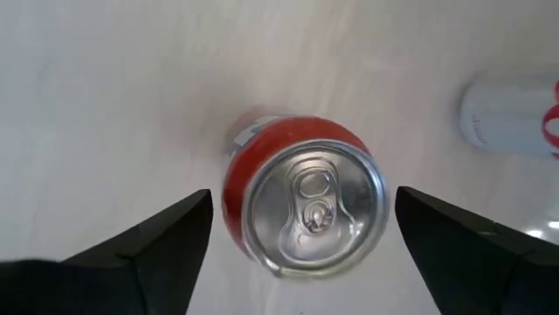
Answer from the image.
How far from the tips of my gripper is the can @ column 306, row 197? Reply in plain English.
About 0.4 inches from the can @ column 306, row 197.
